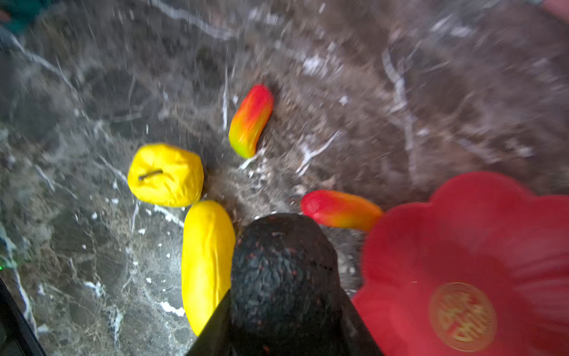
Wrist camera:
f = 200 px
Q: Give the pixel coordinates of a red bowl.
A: (477,222)
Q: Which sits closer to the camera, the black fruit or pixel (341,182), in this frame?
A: black fruit
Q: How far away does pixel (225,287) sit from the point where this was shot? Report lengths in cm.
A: 19
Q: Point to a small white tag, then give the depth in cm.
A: No small white tag visible
